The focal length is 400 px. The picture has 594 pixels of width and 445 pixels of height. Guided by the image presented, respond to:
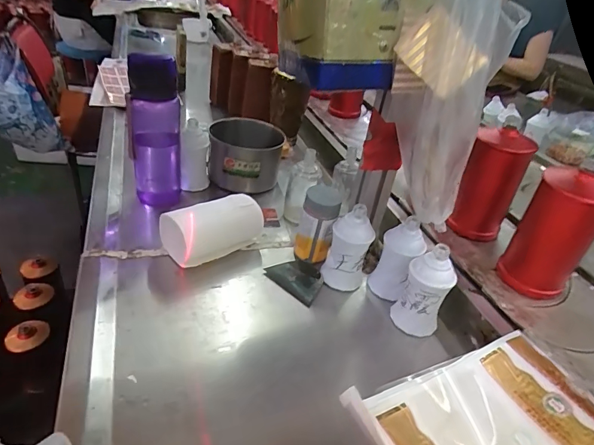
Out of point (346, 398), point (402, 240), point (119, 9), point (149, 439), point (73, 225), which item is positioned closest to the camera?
point (346, 398)

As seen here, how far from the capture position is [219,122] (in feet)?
2.525

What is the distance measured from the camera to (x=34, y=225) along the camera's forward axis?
1.357m

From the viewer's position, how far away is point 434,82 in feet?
1.353

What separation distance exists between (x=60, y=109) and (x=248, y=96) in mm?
813

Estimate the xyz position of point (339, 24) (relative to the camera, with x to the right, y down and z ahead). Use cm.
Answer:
(4.0, -18.8, 38.3)

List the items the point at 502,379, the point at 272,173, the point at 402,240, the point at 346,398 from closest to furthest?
the point at 346,398 < the point at 502,379 < the point at 402,240 < the point at 272,173

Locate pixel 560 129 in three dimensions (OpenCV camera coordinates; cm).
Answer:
(72.1, -25.4, 110.4)

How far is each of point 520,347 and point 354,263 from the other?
21.2cm

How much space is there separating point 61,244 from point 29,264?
0.282 metres

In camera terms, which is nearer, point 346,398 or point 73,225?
point 346,398

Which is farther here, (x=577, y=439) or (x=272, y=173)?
(x=272, y=173)

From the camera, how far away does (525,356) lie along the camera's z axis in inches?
16.77

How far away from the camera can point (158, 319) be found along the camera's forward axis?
0.464 m

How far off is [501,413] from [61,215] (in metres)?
1.375

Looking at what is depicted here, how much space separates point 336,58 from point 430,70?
99mm

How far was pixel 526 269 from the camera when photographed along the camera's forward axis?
22.21 inches

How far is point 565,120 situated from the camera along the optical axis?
1183 millimetres

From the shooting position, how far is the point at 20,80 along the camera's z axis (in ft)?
3.618

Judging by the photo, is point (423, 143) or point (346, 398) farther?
point (423, 143)

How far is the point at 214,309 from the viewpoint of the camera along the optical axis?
49.0 cm

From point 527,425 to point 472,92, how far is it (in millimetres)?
317

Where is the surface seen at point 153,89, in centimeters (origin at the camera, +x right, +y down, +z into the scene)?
(-19.7, -18.2, 55.5)
